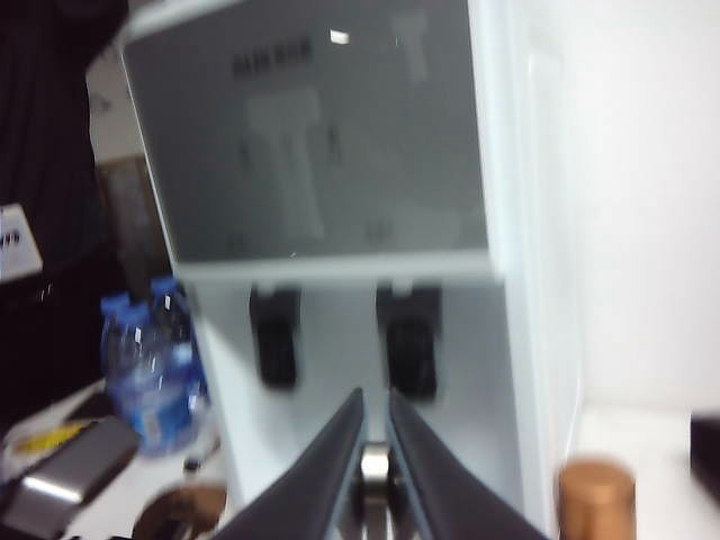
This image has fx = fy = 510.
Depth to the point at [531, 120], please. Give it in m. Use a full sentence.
From where the picture was taken, the point at [531, 120] is about 0.301 metres away.

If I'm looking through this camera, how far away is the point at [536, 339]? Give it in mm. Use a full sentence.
The distance from the camera to the point at [536, 339] is 295 millimetres.

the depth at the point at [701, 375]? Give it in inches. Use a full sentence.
Looking through the camera, the point at [701, 375] is about 19.0 inches away.

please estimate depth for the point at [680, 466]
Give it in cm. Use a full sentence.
The camera sees the point at [680, 466] at a depth of 42.5 centimetres.

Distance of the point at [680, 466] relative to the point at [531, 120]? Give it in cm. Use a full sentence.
As the crow flies, the point at [531, 120] to the point at [680, 466] is 32.4 centimetres.

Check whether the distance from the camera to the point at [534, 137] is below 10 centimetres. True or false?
False.

